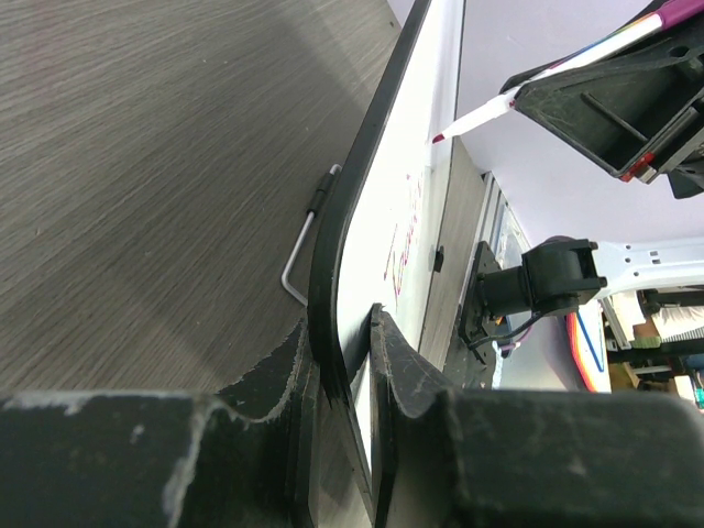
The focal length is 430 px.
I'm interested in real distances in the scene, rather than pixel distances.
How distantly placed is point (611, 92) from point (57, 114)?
0.984ft

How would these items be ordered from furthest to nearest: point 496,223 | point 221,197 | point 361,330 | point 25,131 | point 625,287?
point 496,223
point 625,287
point 221,197
point 25,131
point 361,330

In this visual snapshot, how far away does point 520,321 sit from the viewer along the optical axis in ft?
2.175

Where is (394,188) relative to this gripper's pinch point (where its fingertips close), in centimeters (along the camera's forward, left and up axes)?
(0.4, -1.8, 4.6)

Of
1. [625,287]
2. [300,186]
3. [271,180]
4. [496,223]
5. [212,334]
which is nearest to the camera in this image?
[212,334]

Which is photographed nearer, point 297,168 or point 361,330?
point 361,330

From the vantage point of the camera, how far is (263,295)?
310mm

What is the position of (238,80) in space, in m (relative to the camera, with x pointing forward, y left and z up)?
(0.348, 0.093, 0.150)

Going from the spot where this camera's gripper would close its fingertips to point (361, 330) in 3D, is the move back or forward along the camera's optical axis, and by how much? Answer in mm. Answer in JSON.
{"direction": "back", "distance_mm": 21}

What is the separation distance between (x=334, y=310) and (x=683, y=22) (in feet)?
0.857

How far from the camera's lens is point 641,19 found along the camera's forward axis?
22.7 centimetres

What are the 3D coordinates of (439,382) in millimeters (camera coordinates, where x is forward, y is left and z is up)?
(85, -17, -23)

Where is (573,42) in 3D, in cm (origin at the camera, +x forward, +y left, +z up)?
(63.7, -32.9, 33.4)

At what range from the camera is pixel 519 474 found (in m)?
0.030

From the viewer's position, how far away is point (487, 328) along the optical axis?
0.578 metres

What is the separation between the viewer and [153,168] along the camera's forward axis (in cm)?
26.7

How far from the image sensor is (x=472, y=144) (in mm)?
781

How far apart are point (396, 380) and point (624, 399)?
0.178 feet

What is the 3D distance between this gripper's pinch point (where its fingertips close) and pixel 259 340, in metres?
0.163

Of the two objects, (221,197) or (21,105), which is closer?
(21,105)

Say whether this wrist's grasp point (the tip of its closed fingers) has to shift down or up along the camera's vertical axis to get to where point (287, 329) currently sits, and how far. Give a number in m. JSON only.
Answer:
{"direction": "down", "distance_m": 0.028}

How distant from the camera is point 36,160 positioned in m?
0.217

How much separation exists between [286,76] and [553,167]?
55.9cm

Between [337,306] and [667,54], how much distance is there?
9.25 inches

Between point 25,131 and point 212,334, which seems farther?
point 212,334

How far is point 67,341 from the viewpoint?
0.207 meters

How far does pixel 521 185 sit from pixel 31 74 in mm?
761
